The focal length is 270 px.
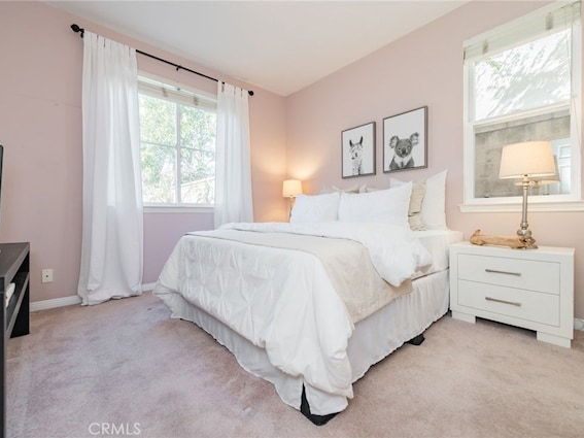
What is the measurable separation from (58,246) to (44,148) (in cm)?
85

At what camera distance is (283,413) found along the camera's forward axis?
1086 millimetres

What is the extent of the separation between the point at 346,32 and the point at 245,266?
2.59 metres

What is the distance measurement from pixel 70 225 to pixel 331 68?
3.29m

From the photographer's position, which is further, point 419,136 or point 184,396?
point 419,136

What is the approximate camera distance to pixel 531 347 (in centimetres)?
156

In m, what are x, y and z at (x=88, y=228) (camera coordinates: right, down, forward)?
(-1.84, 0.08, 2.47)

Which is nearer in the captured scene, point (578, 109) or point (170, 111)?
point (578, 109)

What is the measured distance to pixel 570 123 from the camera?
186 centimetres

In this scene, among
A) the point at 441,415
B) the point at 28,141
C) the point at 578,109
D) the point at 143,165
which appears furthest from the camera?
the point at 143,165

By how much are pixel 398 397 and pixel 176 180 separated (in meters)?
2.95

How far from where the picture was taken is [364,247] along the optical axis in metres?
1.35

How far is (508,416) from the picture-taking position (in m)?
1.04

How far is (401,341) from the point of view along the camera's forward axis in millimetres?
1536

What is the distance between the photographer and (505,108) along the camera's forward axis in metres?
2.18

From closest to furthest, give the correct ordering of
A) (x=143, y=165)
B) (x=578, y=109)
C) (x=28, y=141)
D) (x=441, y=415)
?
1. (x=441, y=415)
2. (x=578, y=109)
3. (x=28, y=141)
4. (x=143, y=165)

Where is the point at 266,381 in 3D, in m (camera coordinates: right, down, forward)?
(-0.12, 0.78, 1.29)

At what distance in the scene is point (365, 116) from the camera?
312 cm

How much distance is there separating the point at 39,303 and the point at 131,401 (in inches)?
71.6

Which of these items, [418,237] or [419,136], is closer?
[418,237]

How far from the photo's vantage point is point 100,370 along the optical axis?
1411mm

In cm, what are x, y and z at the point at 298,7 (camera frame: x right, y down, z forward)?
(6, -185, 236)

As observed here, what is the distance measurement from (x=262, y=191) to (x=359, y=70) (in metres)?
1.97
